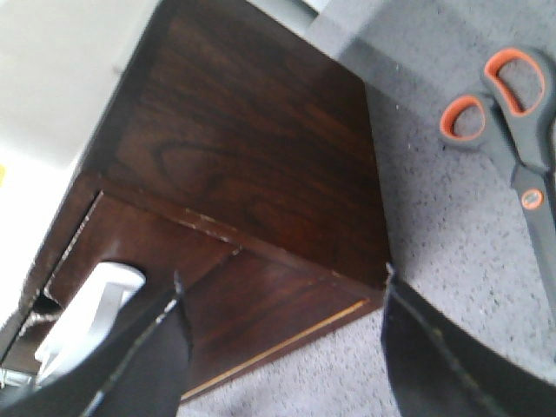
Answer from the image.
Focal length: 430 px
The drawer at (140, 239) — depth? ~223 millimeters
depth from camera for the spot at pixel (311, 355) ~349 millimeters
Along the viewing direction, how far away is the spot at pixel (200, 286)? ~262 millimeters
